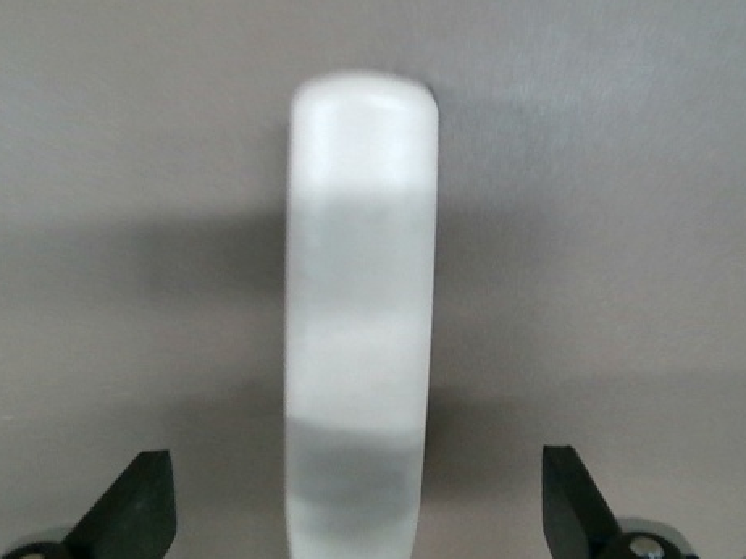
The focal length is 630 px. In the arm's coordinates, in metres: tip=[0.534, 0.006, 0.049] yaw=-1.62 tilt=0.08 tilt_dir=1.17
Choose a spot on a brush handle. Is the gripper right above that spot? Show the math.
Brush handle: pixel (360, 325)
Spot straight below the gripper: (359, 455)
Error right in the picture: about 0.001 m
Error up in the picture: about 0.035 m
Picture right, in the arm's axes = (cos(yaw), sin(yaw)) = (cos(-1.62), sin(-1.62)) = (-0.049, -0.999)
Picture up, in the arm's axes = (-sin(yaw), cos(yaw)) = (0.999, -0.049)
Move = error right * picture right + error up * picture up = 0.001 * (-0.049, -0.999) + 0.035 * (0.999, -0.049) = (0.035, -0.003) m
New position = tip + move = (0.534, 0.006) + (0.035, -0.003) = (0.569, 0.003) m
Length of the move = sqrt(0.035^2 + (-0.003)^2) = 0.035 m
Lined up (within 0.02 m)? 0.035 >= 0.02, so no
